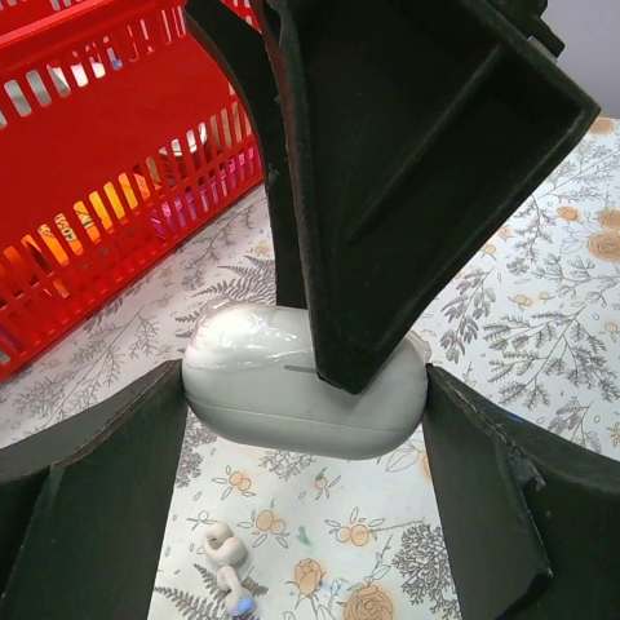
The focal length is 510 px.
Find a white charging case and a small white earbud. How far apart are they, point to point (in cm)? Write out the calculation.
White charging case: at (256, 388), depth: about 12.9 cm
Small white earbud: at (224, 548), depth: about 29.9 cm
Gap across the image: about 12.6 cm
Depth gap = 29.9 - 12.9 = 17.0 cm
Total distance = sqrt(gap across the image^2 + depth gap^2) = sqrt(12.6^2 + 17.0^2) = 21.2 cm
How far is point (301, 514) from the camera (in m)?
0.323
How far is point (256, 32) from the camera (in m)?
0.167
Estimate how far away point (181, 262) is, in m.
0.507
